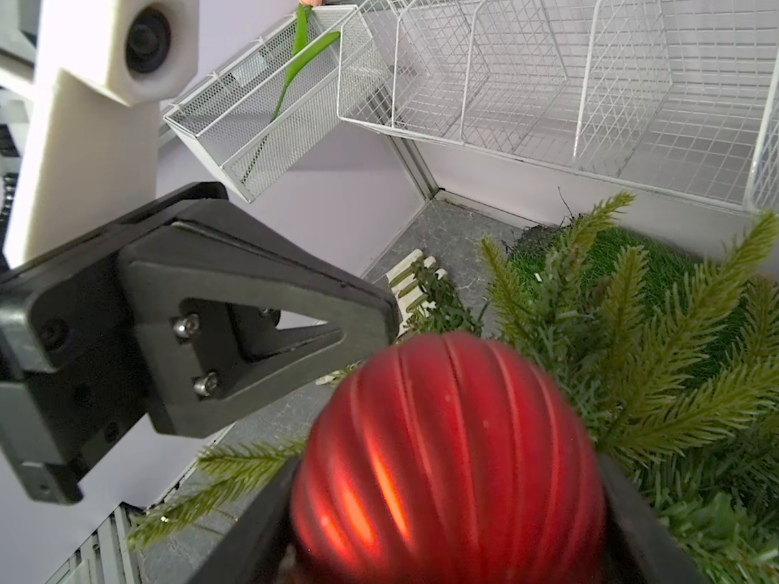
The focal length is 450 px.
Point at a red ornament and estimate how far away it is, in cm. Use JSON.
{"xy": [448, 501], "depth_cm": 6.3}
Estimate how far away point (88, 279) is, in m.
0.121
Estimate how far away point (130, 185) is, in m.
0.148
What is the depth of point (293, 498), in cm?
7.4
